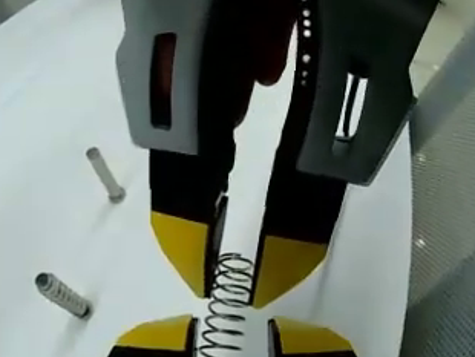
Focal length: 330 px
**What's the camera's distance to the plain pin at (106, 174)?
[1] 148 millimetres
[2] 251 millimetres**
[2] 251 millimetres

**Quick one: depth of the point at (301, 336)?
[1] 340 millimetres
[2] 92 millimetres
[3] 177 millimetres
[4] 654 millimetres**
[2] 92 millimetres

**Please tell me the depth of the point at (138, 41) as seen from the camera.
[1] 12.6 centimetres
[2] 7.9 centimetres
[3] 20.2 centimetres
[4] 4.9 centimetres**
[2] 7.9 centimetres

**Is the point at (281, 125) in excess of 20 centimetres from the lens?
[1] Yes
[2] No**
[1] Yes

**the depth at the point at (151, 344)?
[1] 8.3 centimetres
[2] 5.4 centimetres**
[1] 8.3 centimetres

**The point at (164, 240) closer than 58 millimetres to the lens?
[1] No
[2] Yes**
[1] No

